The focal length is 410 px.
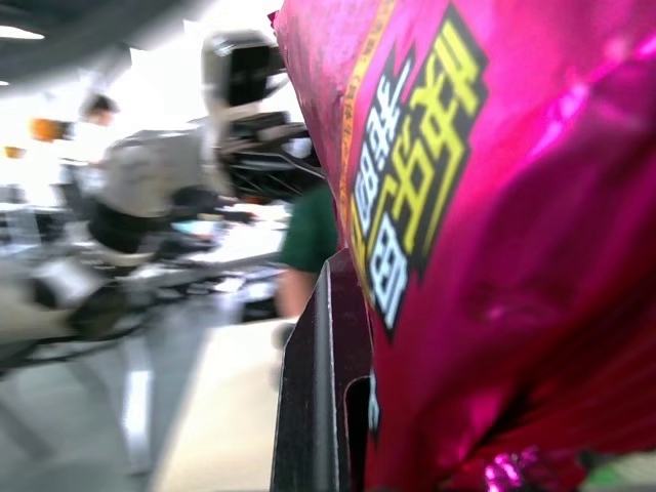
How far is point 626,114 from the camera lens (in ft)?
0.124

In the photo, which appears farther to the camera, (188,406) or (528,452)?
(188,406)

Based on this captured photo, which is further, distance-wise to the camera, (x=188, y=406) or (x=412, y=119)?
(x=188, y=406)

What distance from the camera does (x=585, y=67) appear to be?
0.045 meters

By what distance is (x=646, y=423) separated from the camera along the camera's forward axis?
4.8cm

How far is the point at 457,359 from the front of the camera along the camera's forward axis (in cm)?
4.9

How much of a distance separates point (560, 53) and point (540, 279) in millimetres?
27

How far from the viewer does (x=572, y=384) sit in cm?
4.7

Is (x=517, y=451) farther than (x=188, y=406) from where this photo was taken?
No

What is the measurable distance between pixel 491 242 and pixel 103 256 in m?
0.349

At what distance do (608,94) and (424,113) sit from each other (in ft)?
0.065

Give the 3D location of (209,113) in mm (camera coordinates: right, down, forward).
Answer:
(-74, -87, 266)

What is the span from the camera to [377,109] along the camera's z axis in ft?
0.200

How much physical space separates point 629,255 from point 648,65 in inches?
0.75

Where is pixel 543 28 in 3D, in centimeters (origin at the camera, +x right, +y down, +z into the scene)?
(2.8, -2.7, 5.0)

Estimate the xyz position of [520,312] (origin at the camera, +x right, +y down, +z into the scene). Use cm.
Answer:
(2.3, 0.8, 4.7)

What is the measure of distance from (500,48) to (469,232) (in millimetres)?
24

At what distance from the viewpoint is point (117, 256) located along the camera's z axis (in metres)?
0.335

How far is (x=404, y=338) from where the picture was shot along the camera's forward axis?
0.055m

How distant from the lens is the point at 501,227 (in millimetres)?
44

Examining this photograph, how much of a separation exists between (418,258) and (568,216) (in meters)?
0.017
